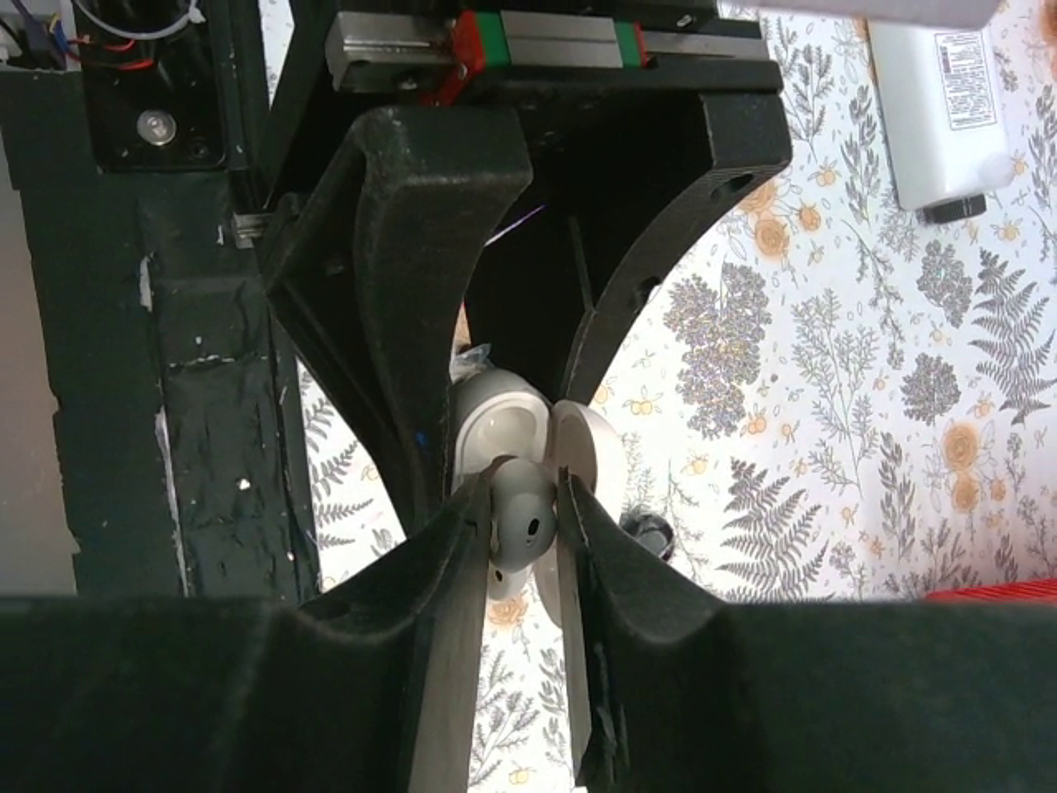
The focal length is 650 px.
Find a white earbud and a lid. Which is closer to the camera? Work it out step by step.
White earbud: pixel (522, 486), depth ≈ 14.0 cm
Lid: pixel (966, 207), depth ≈ 49.9 cm
Compare the depths: 14.0 < 49.9
Answer: white earbud
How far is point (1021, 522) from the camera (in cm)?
56.5
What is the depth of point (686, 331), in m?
0.470
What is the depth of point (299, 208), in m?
0.119
